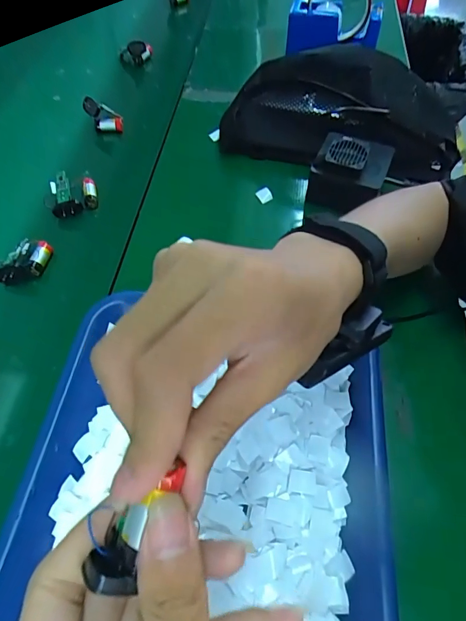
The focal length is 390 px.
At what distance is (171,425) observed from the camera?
0.118m

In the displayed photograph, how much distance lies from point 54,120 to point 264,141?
0.332 metres

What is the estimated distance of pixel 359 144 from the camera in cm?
42.0

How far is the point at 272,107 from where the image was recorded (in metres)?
0.476

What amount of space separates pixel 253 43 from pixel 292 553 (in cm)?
88.8

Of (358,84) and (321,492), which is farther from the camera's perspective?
(358,84)

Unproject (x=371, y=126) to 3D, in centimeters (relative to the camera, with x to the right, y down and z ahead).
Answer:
(16.4, -21.8, 46.2)

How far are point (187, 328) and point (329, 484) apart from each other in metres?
0.214

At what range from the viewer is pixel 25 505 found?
26.2 centimetres

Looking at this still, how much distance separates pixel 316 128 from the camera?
0.468 meters

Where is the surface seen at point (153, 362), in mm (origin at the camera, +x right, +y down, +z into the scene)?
(-24, 16, 117)

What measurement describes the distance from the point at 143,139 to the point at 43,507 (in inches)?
18.62

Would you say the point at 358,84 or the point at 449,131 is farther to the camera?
the point at 449,131

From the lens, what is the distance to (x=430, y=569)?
290mm

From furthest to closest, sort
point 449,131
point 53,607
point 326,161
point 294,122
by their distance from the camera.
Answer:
point 449,131
point 294,122
point 326,161
point 53,607

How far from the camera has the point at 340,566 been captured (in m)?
0.260

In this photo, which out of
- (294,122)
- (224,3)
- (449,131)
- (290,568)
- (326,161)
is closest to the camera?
(290,568)

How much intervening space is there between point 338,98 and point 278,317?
1.325ft

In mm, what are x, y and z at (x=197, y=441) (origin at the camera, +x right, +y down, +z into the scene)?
(-13, 48, 141)

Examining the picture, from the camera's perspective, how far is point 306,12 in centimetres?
54.5

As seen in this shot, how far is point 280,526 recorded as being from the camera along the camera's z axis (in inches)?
10.61

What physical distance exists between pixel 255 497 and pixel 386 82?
54.5 cm

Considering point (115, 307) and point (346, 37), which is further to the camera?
point (346, 37)
